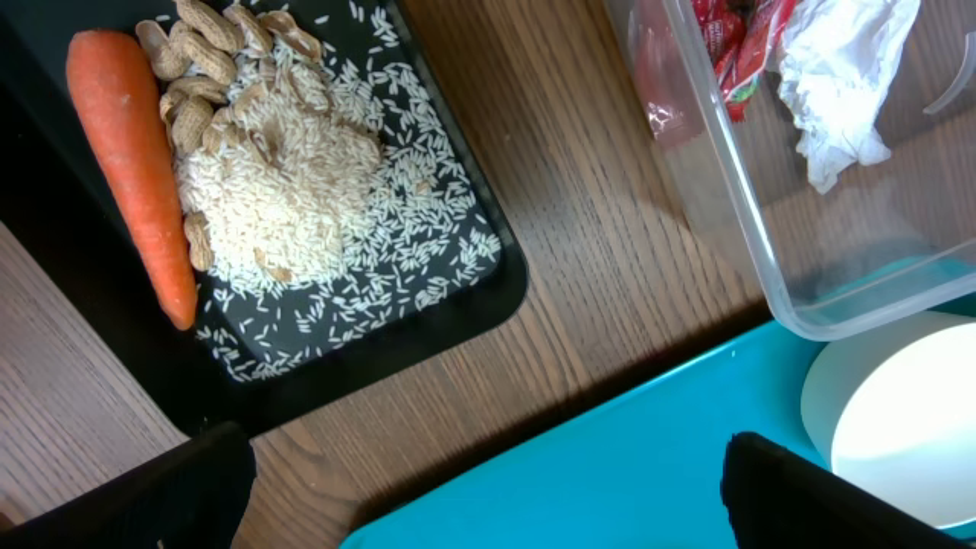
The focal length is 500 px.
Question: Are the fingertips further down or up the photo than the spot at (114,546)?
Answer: up

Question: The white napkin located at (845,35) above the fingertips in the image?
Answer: yep

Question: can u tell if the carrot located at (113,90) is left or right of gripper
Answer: left

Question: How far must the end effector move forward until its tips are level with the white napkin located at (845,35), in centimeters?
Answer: around 15.6 centimeters

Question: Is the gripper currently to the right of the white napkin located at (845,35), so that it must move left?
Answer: nope

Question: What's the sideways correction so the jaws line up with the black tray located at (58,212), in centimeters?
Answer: 19.7 centimeters to the left

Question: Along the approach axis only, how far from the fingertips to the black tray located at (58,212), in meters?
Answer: around 0.143 meters

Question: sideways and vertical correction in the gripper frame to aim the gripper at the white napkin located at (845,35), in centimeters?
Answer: 14.7 centimeters to the right, 7.2 centimeters up

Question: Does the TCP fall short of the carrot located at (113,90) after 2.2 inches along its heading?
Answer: yep

